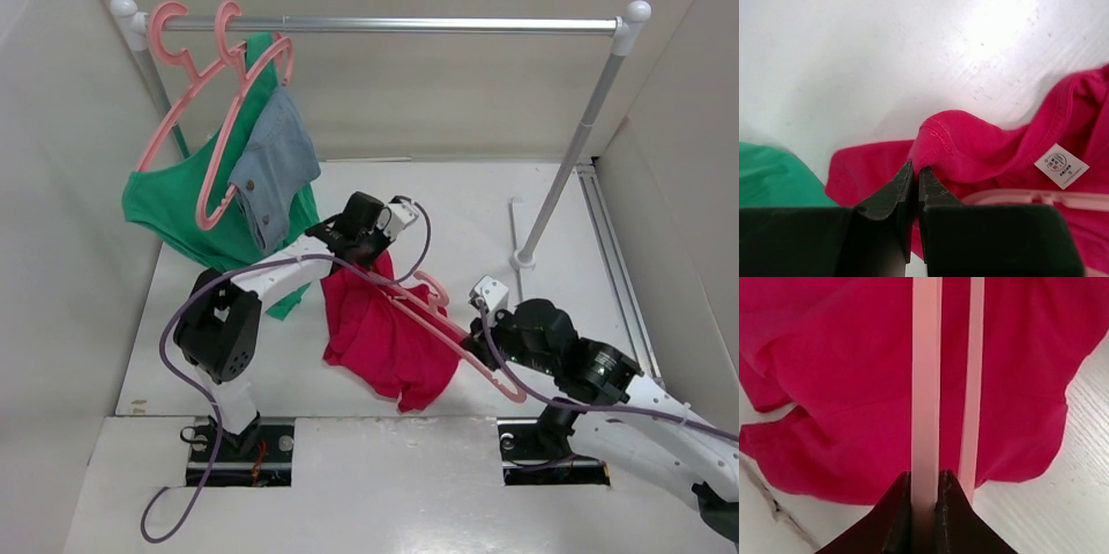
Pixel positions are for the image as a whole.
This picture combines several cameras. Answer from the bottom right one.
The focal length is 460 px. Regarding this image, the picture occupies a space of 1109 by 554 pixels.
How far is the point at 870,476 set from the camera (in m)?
0.281

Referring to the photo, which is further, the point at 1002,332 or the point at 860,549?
the point at 1002,332

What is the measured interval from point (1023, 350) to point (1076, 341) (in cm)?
3.2

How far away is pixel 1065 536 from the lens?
28.6 centimetres

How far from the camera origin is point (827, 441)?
281 millimetres

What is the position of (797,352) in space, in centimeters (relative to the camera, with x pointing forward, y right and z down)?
(26.8, -7.2, -3.6)

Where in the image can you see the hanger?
[923, 313]

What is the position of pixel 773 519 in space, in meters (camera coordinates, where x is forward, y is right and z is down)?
(0.308, -0.100, 0.069)

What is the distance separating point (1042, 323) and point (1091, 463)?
9.4 centimetres

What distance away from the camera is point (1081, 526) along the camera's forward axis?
28.6 cm

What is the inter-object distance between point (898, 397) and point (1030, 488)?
0.102 meters

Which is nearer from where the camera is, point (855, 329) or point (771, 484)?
point (855, 329)

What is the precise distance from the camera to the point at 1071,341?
28.0cm

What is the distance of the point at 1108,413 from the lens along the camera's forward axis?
11.44 inches

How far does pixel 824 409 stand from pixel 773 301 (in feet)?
0.248

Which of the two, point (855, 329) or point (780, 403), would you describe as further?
point (780, 403)

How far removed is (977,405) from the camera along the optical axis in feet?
0.940

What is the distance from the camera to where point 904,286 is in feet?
0.913
